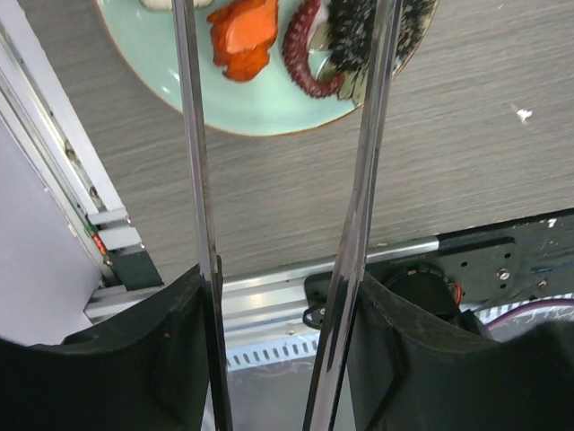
What's the distance to the surface at (124,237) from the camera position?
Answer:
About 35.4 centimeters.
Which is closer to the camera if you compare the plate at pixel (264,112) and the surface at (22,210)?
Answer:
The plate at pixel (264,112).
distance camera the surface at (218,47)
Answer:
About 22.2 centimeters.
Which one is farther, camera-wise: the surface at (33,90) or the surface at (257,239)?
Answer:
The surface at (257,239).
I want to know how far the surface at (153,318) is from the camera.
Answer:
About 8.5 centimeters.
Distance of the surface at (409,69) from the lens?
Answer:
About 26.9 centimeters.
